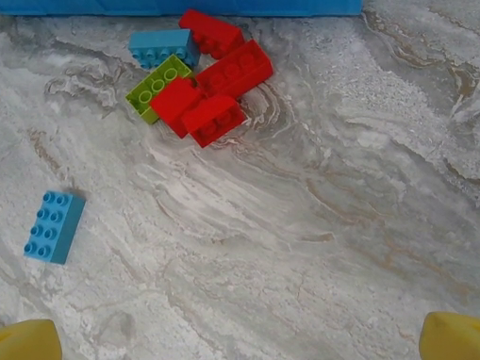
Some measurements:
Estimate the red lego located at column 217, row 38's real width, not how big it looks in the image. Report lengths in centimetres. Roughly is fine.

3

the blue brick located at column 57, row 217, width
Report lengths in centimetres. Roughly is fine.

4

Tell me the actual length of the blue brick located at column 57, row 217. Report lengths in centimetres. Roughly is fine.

6

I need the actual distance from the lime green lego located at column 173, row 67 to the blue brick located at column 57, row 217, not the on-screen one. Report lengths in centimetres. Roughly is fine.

18

